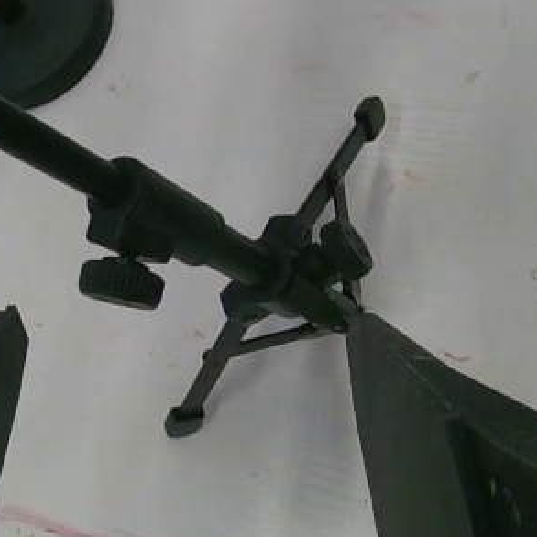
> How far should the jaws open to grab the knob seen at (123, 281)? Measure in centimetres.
1.2 centimetres.
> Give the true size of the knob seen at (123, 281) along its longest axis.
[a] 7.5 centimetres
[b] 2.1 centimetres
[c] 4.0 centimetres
b
